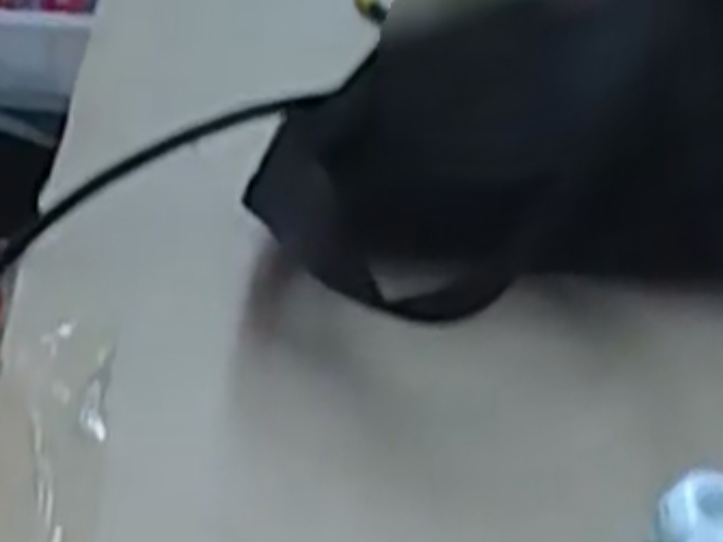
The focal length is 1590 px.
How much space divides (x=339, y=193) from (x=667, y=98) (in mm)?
101

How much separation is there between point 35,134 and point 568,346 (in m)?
0.454

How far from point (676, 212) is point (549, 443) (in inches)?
3.88

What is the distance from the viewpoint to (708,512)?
1.304ft

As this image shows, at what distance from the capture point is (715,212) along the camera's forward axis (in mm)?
510

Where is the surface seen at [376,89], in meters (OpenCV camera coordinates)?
(0.005, -0.054, 0.476)

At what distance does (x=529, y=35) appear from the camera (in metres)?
0.446

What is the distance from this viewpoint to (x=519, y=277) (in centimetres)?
50.1

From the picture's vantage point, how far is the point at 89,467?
1.386 ft

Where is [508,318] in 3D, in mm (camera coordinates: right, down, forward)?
(44, 14, 481)

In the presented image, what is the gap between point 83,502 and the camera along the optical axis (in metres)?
0.412

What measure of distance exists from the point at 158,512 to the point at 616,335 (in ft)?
0.502

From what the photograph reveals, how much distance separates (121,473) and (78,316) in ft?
0.233

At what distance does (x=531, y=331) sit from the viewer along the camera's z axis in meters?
0.475

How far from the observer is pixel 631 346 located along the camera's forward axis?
47.8 cm

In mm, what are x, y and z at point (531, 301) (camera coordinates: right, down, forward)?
(52, 9, 487)

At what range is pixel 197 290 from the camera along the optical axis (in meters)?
0.480
